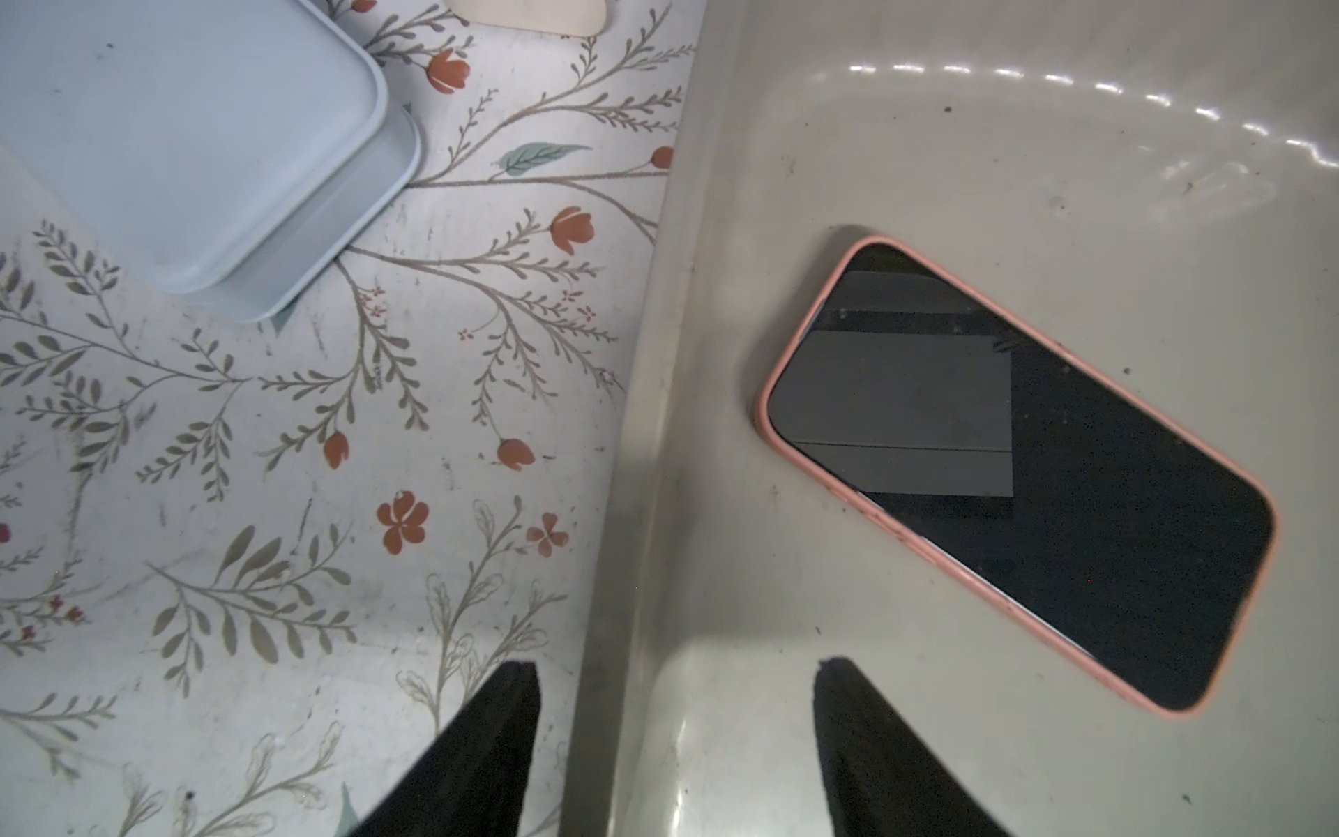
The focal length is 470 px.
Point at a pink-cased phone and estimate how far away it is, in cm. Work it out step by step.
Position in the image: (848, 495)
Edge pixels: (956, 577), (1100, 372)
Size in the image = √((1100 - 956)² + (577 - 372)²) = 251 px
Physical size ≈ 7.1 cm
Depth = focal length × physical size / size in the image = 470 × 7.1 / 251 = 13.3 cm
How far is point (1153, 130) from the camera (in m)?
0.156
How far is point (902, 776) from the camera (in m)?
0.064
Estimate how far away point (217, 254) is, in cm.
13.1
